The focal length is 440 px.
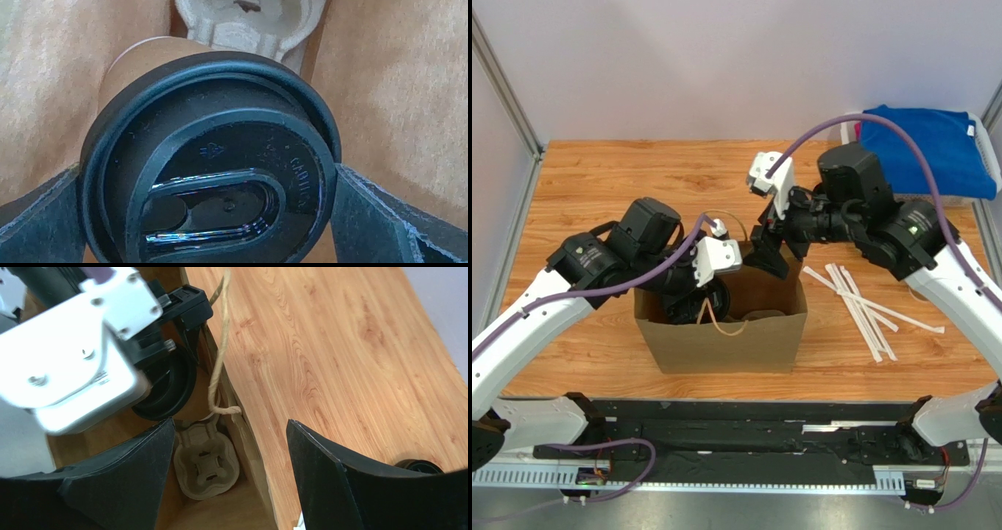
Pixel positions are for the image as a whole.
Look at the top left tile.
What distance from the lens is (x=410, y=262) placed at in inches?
3.56

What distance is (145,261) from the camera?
12.4cm

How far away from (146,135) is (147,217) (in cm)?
2.4

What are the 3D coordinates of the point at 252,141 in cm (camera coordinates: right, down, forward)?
(0.5, 0.3, 12.2)

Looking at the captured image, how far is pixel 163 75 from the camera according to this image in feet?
0.391

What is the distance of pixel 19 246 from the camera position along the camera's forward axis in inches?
3.52

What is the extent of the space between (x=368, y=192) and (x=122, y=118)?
7.0cm

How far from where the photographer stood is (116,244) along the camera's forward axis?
12.1cm

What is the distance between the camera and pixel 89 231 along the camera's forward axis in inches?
4.94

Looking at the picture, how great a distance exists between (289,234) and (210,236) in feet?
0.084

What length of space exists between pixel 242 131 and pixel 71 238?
57mm

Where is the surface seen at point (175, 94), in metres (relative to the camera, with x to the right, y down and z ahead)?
(-0.016, -0.010, 0.121)

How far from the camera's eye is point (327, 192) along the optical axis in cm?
13.5

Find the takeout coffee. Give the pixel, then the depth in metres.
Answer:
(223, 130), 0.118 metres

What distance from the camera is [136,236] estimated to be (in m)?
0.117
